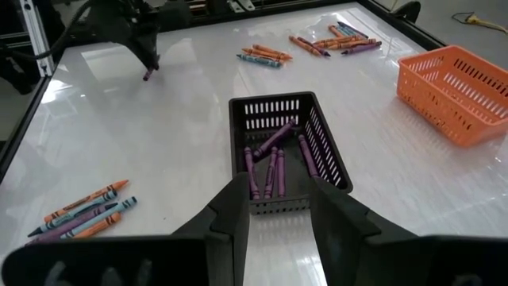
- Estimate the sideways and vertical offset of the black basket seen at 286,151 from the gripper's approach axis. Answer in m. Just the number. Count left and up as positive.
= (-0.029, -0.074)
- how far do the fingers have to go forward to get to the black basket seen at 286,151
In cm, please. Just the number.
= 21.9
